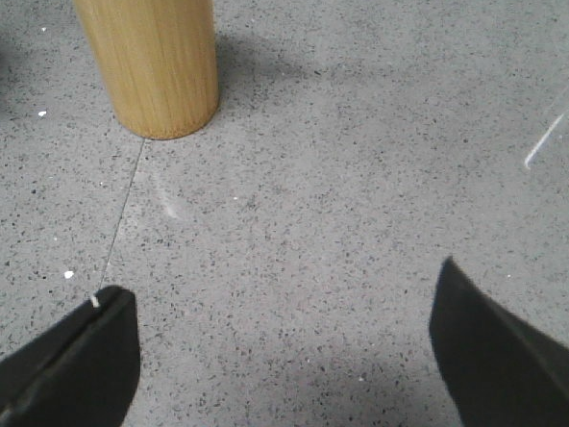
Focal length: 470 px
1. Looking at the image, does the bamboo holder @ (146, 18) sit to the right of the end effector? Return a boolean.
false
2. Distance from the jaw tips to the bamboo holder @ (146, 18) along the approach axis (mm)? Number only.
173
